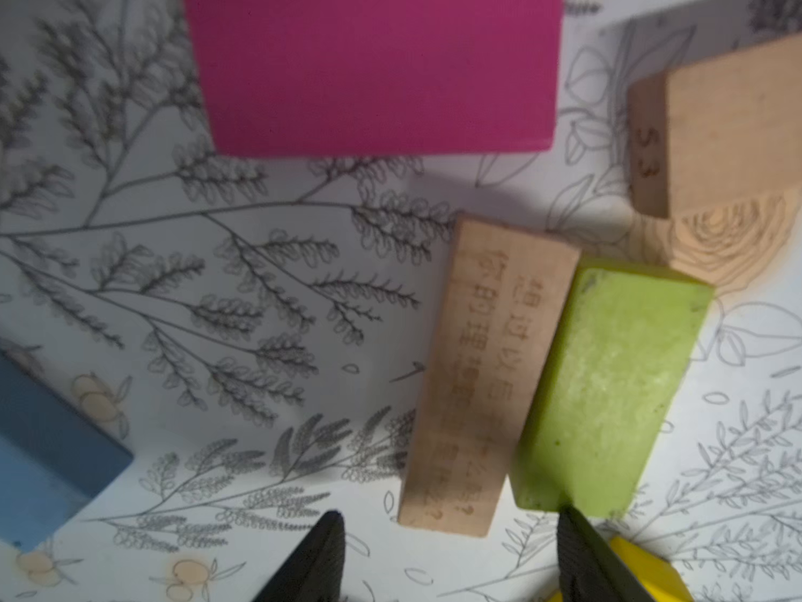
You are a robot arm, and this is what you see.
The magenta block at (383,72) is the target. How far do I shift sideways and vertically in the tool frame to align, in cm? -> 1.0 cm to the left, 9.5 cm up
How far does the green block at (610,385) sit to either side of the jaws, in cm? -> 3.7 cm to the right
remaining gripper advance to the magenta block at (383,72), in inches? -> 0.3 in
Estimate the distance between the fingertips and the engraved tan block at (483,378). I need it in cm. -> 4.2 cm
